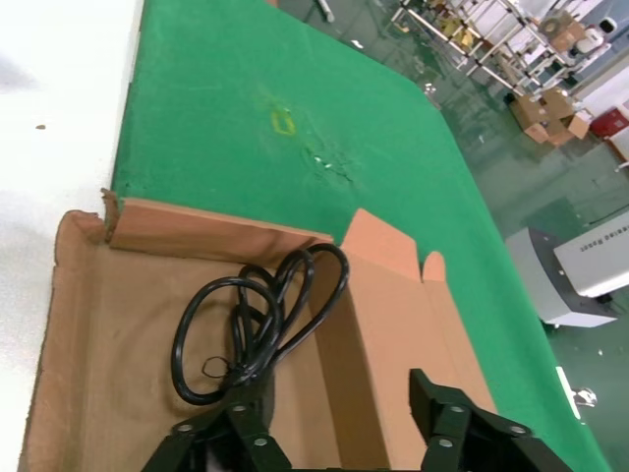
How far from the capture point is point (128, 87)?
380mm

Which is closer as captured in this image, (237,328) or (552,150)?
(237,328)

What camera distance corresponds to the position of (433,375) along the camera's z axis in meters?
0.39

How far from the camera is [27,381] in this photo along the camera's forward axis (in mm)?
219

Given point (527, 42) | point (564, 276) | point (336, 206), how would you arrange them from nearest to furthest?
point (336, 206) < point (564, 276) < point (527, 42)

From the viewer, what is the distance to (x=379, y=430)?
27.3 centimetres

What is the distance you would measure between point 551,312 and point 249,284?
2.10 meters

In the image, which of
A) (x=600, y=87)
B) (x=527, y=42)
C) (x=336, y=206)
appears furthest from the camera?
(x=600, y=87)

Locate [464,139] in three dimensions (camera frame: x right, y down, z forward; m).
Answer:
(1.268, -0.851, 3.293)

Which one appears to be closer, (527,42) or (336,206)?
(336,206)

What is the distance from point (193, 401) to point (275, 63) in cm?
47.0

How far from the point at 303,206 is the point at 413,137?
0.34 m

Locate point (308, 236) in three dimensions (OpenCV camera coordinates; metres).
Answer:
(-0.007, -0.002, 0.327)

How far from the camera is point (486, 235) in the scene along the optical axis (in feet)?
2.08

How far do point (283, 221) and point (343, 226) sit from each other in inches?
3.19

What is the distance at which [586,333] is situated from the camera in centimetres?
248.6

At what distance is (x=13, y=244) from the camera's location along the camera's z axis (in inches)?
9.92

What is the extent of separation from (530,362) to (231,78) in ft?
1.75

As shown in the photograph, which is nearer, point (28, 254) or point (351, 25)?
point (28, 254)

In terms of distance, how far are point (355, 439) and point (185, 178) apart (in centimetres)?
26.2

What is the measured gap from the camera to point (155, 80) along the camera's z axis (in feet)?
1.30

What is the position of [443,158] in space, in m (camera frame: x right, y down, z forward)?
(0.231, -0.145, 0.700)

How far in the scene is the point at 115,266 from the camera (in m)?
0.27
